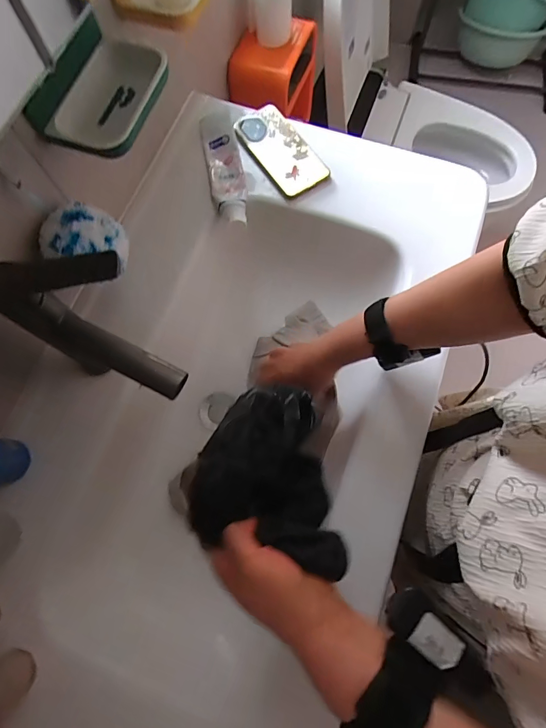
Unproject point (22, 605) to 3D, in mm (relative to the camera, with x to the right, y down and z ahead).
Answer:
(-276, 266, 436)

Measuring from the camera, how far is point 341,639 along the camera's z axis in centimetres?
27.4

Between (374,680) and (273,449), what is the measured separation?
6.58 inches

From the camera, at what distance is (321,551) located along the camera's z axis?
0.31 metres

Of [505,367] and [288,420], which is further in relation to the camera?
[505,367]

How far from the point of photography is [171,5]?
1.470ft

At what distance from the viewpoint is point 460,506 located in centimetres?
34.8

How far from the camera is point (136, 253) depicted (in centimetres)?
62.2

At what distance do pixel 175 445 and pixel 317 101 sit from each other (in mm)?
880

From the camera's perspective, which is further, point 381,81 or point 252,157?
point 381,81

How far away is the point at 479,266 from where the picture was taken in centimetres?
33.2

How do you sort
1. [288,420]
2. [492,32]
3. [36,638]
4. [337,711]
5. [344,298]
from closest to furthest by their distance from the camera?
[337,711] < [288,420] < [36,638] < [344,298] < [492,32]

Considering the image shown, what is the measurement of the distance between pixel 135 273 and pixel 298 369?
1.085 feet

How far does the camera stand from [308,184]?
0.57 meters

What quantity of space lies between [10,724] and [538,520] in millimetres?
518

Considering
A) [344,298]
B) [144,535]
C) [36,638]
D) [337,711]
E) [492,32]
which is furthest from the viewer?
[492,32]

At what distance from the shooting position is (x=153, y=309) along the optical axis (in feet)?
2.13

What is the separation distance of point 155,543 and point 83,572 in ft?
0.30

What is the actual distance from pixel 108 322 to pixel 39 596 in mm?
376

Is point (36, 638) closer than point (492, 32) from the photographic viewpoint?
Yes

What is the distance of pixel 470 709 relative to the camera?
26.1cm

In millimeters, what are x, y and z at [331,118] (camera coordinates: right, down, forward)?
(150, -624, 1005)

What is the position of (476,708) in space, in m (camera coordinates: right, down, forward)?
(0.134, 0.227, 0.261)
